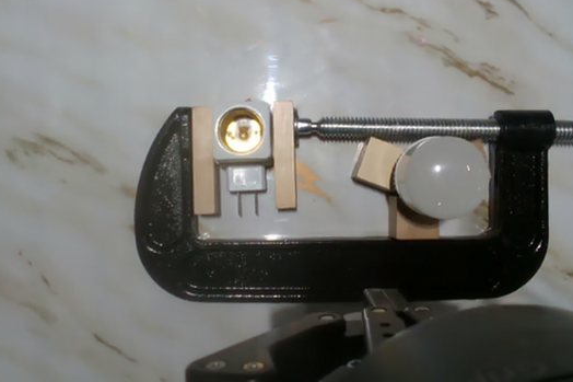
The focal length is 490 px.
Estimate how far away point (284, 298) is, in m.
0.36
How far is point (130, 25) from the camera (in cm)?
36.7
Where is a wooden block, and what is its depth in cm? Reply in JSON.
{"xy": [282, 113], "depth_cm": 34.6}
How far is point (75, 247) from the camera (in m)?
0.37
